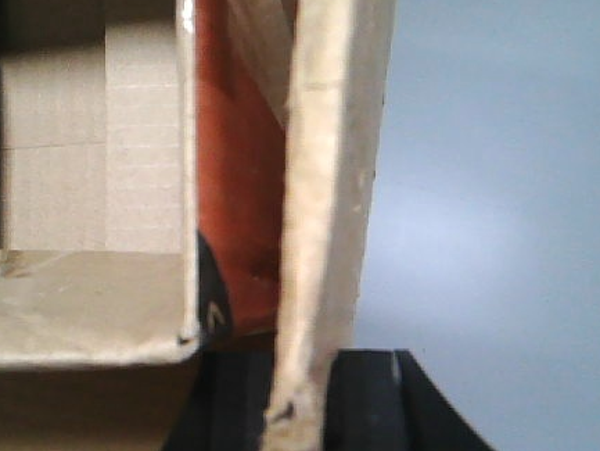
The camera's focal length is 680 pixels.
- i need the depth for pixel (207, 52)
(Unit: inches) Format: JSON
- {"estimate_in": 4.7}
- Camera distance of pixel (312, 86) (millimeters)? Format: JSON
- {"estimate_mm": 93}
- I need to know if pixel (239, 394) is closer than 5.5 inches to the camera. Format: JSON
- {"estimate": true}
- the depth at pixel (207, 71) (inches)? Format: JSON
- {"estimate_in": 4.7}
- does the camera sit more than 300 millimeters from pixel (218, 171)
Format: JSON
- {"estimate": false}
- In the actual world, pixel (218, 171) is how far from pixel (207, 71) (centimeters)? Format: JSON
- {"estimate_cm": 1.8}
